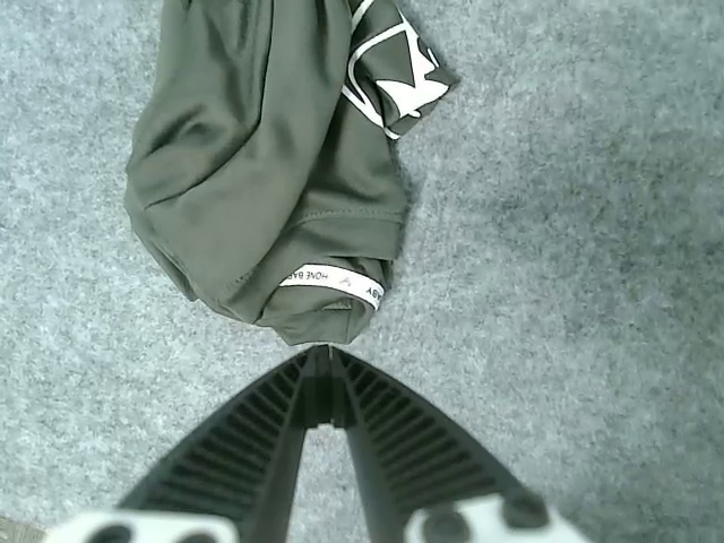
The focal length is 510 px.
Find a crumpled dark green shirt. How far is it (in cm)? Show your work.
Location: (261, 170)
Edge pixels: (137, 125), (404, 187)
Size in the image = sqrt((404 - 137)**2 + (187 - 125)**2) = 274 px
Real size ~ 12.2 cm
Distance from the camera = focal length * real size / size in the image = 510 * 12.2 / 274 = 22.7 cm
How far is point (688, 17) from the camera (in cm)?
22.6
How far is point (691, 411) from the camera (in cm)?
23.7
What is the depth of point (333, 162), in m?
0.231
